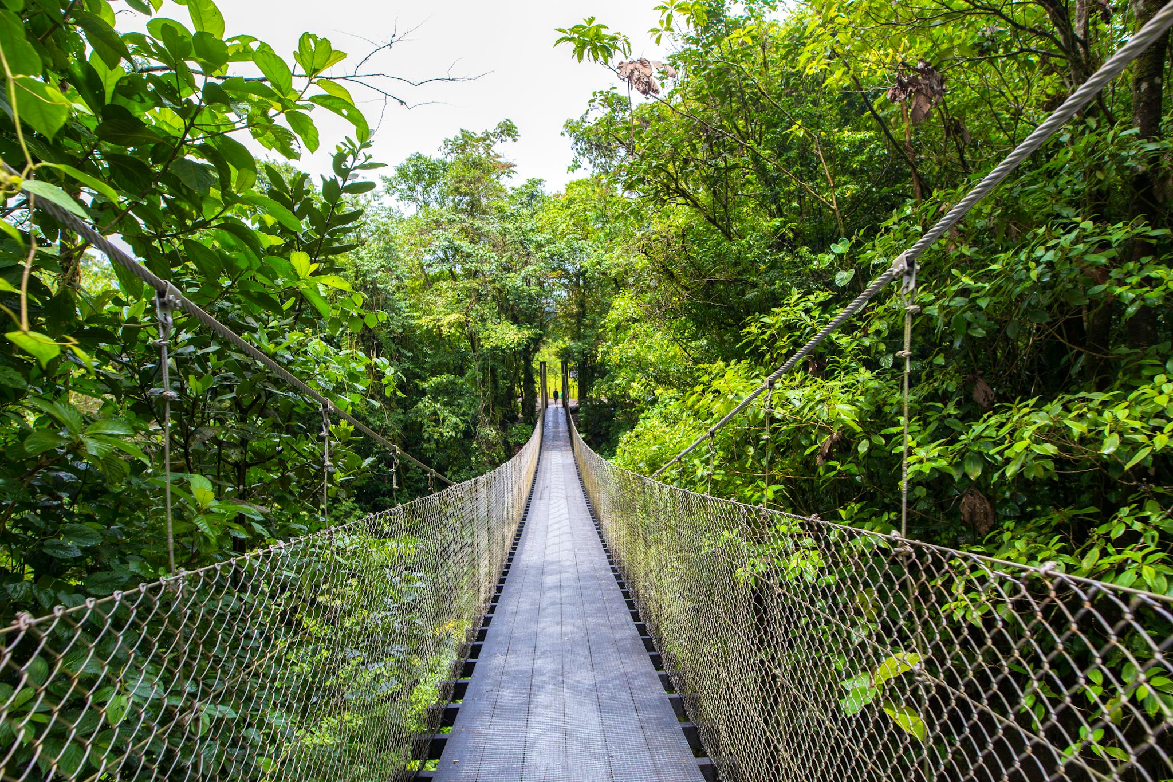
> Which is closer to where the photo was taken from, the green leaf located at <86, 180> or the vertical support rope located at <166, 397>?
the green leaf
> Seen from the camera, which is farther off, the spot at <281, 652> or the spot at <142, 170>?
the spot at <281, 652>
> Tell me how far into the scene the spot at <129, 187> sits, measured from the camera.
2.00m
> Say the depth of the spot at <272, 648>.
2.29m
> Taking depth into account, what's the distance between the green leaf located at <86, 180> and the vertical support rope located at <166, 397>?
0.72m
